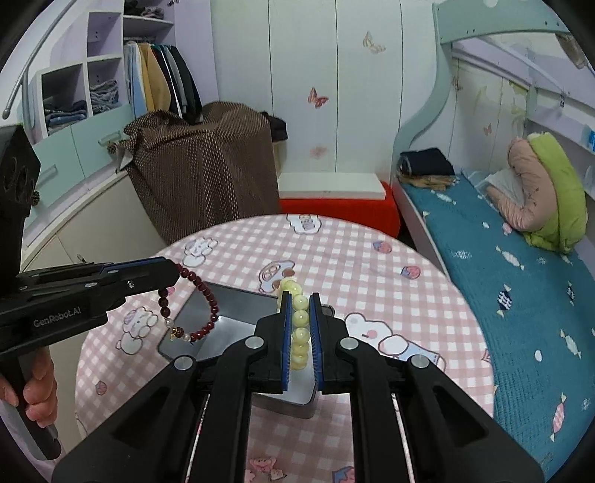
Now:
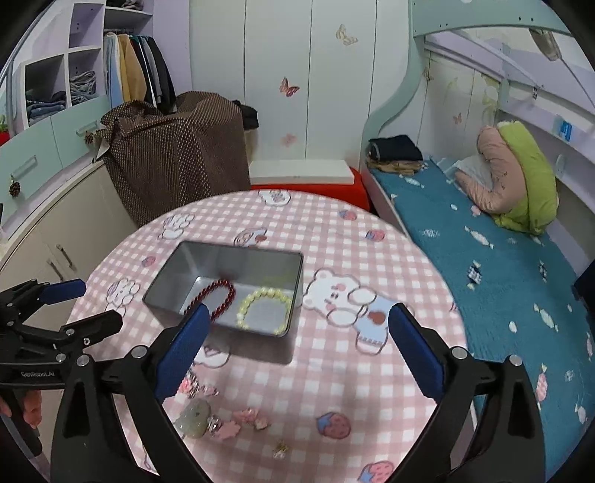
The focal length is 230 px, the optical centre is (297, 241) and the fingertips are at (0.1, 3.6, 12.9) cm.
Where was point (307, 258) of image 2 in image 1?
[338, 299]
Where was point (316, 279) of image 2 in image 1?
[346, 325]
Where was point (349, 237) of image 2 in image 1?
[383, 274]
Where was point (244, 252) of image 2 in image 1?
[266, 299]
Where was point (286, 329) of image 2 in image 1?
[311, 398]
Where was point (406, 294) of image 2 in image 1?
[439, 342]
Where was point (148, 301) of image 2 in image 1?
[161, 350]
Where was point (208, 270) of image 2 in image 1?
[228, 311]
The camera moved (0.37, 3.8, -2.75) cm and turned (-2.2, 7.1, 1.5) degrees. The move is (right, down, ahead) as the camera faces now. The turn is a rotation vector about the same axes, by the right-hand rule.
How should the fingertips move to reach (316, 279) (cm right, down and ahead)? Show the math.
Match in image 1: (346, 325)
Lens distortion: too large to triangulate
Depth by eye ~ 28.6 cm
Right of the camera = (x - centre x) * depth / focal length = (316 - 297) * 28.6 / 230 = 2.4 cm
Down from the camera = (y - centre y) * depth / focal length = (279 - 241) * 28.6 / 230 = 4.7 cm
Offset = (right, down, depth) - fingertips = (2.4, 4.7, 28.6) - (0.1, 3.6, 12.9) = (2.3, 1.1, 15.7) cm
Between the fingers? no
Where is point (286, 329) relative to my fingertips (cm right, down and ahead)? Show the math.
Match in image 1: (311, 398)
Lens distortion: too large to triangulate
Depth by eye ~ 16.2 cm
Right of the camera ~ -0.8 cm
Down from the camera ~ 6.5 cm
Offset = (right, down, depth) - fingertips = (-0.8, 6.5, 16.2) - (0.1, 3.6, 12.9) = (-0.9, 2.9, 3.3) cm
Between the fingers? no
